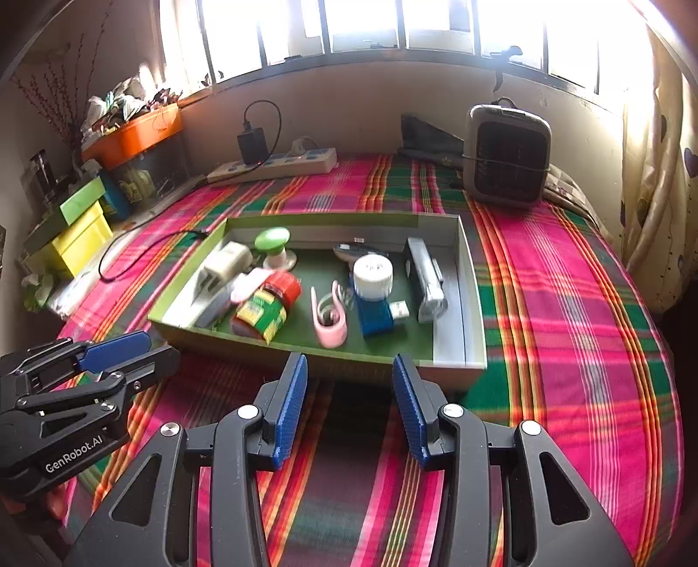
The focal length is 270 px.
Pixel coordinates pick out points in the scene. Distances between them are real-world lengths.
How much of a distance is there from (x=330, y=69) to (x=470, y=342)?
1.682ft

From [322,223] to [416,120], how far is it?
0.32 metres

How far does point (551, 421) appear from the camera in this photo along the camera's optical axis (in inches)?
4.75

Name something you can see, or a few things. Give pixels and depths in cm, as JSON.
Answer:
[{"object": "grey stapler", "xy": [425, 279], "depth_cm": 18.0}]

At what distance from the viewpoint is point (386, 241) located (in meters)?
0.25

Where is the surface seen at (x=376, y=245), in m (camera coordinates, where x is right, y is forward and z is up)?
(0.027, 0.251, 0.045)

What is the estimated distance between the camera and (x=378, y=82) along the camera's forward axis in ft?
1.24

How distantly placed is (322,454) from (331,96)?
546mm

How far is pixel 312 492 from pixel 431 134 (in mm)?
511

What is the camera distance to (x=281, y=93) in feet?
1.38

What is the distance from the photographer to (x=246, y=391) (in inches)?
6.52

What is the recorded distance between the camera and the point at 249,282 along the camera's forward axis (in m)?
0.20

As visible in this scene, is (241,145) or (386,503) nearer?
(386,503)

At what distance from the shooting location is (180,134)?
48.7 centimetres

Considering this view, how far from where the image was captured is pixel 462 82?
1.102ft

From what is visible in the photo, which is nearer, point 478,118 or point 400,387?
point 400,387

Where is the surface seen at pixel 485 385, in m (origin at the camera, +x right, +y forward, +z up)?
(0.089, 0.150, -0.060)

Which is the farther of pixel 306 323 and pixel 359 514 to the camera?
pixel 306 323
